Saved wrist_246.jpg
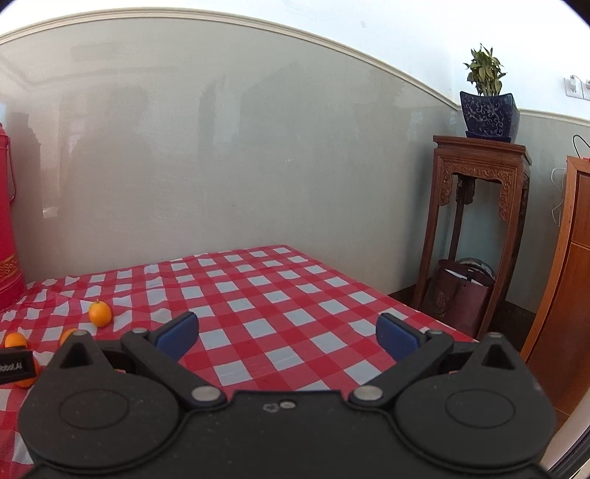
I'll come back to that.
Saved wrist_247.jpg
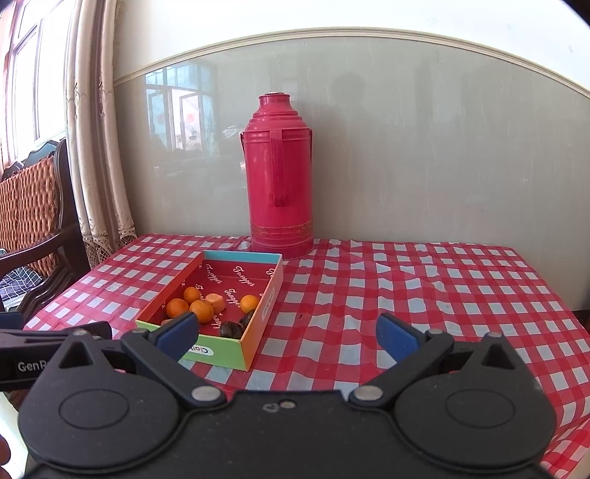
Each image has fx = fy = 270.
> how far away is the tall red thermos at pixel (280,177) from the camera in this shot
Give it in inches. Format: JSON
{"estimate_in": 20.6}
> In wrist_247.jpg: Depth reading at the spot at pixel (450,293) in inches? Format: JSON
{"estimate_in": 17.6}
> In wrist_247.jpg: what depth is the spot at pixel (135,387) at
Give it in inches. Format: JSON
{"estimate_in": 2.0}
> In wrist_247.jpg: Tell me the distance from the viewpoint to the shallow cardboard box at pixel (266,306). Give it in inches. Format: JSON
{"estimate_in": 16.1}
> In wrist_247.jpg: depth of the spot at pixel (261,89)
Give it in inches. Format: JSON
{"estimate_in": 23.9}
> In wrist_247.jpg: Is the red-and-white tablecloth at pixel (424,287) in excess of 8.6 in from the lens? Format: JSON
{"estimate": true}
